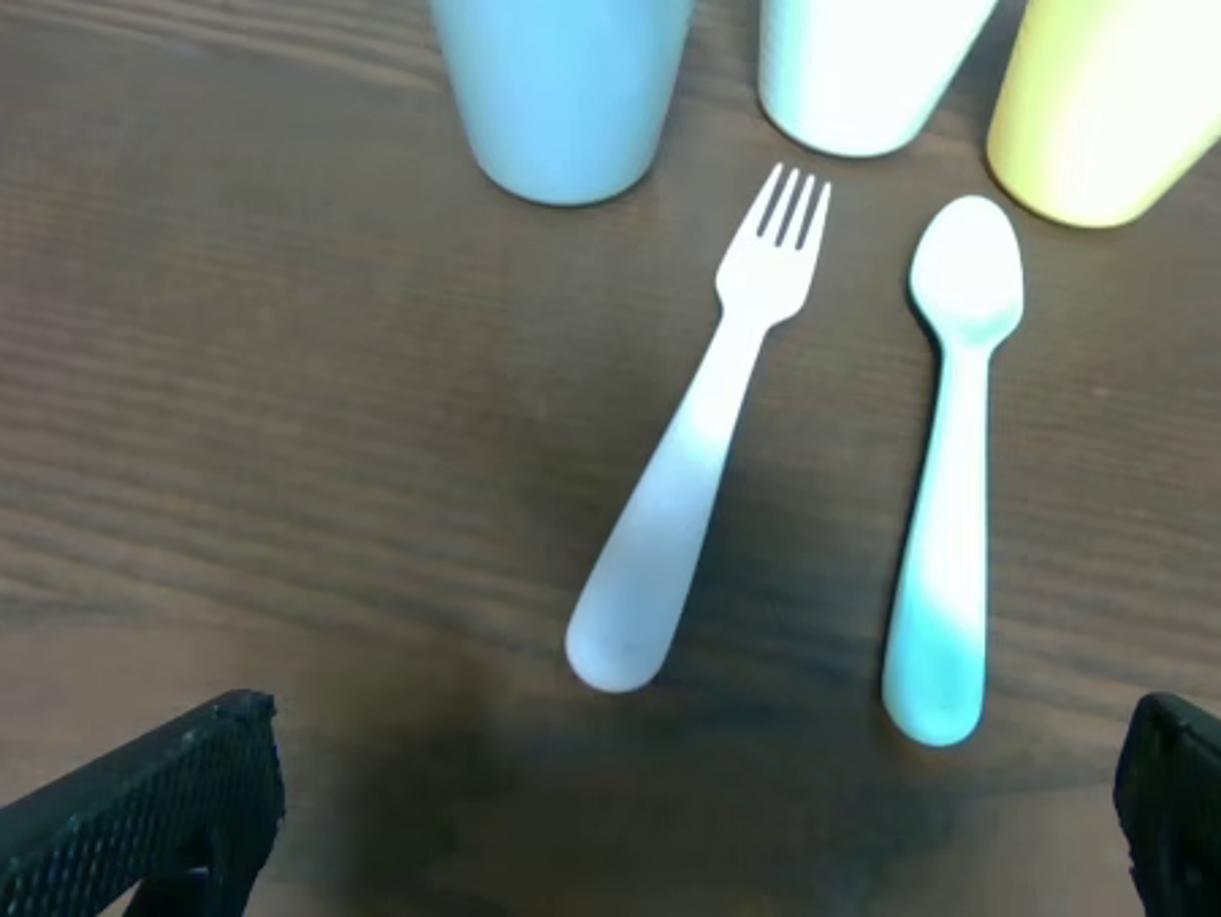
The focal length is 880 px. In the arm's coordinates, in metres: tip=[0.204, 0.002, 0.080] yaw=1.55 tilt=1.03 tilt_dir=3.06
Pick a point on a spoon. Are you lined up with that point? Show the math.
Spoon: pixel (967, 278)
Where the gripper would land if it went straight down: (628, 856)
Offset right in the image ≈ 0.090 m
Offset up in the image ≈ 0.152 m
Image right, in the arm's axes = (cos(yaw), sin(yaw)) = (cos(1.55), sin(1.55)) = (0.021, 1.000)
Image up, in the arm's axes = (-sin(yaw), cos(yaw)) = (-1.000, 0.021)
Move = offset right × image right + offset up × image up = 0.090 × (0.021, 1.000) + 0.152 × (-1.000, 0.021) = (-0.150, 0.093) m
New position = tip + move = (0.204, 0.002) + (-0.150, 0.093) = (0.054, 0.095) m
Distance to move = √((-0.150)² + 0.093²) = 0.176 m
Lined up (within 0.02 m)? 0.176 ≥ 0.02, so no
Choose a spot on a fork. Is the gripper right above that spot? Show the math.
Fork: pixel (622, 622)
Where the gripper would land if it went straight down: (628, 856)
Offset right in the image ≈ -0.004 m
Offset up in the image ≈ 0.046 m
Image right, in the arm's axes = (cos(yaw), sin(yaw)) = (cos(1.55), sin(1.55)) = (0.021, 1.000)
Image up, in the arm's axes = (-sin(yaw), cos(yaw)) = (-1.000, 0.021)
Move = offset right × image right + offset up × image up = -0.004 × (0.021, 1.000) + 0.046 × (-1.000, 0.021) = (-0.046, -0.003) m
New position = tip + move = (0.204, 0.002) + (-0.046, -0.003) = (0.158, -0.001) m
Distance to move = √((-0.046)² + (-0.003)²) = 0.046 m
Lined up (within 0.02 m)? 0.046 ≥ 0.02, so no
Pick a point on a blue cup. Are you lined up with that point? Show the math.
Blue cup: pixel (563, 12)
Where the gripper would land if it went straight down: (628, 856)
Offset right in the image ≈ -0.026 m
Offset up in the image ≈ 0.161 m
Image right, in the arm's axes = (cos(yaw), sin(yaw)) = (cos(1.55), sin(1.55)) = (0.021, 1.000)
Image up, in the arm's axes = (-sin(yaw), cos(yaw)) = (-1.000, 0.021)
Move = offset right × image right + offset up × image up = -0.026 × (0.021, 1.000) + 0.161 × (-1.000, 0.021) = (-0.162, -0.023) m
New position = tip + move = (0.204, 0.002) + (-0.162, -0.023) = (0.042, -0.021) m
Distance to move = √((-0.162)² + (-0.023)²) = 0.164 m
Lined up (within 0.02 m)? 0.164 ≥ 0.02, so no
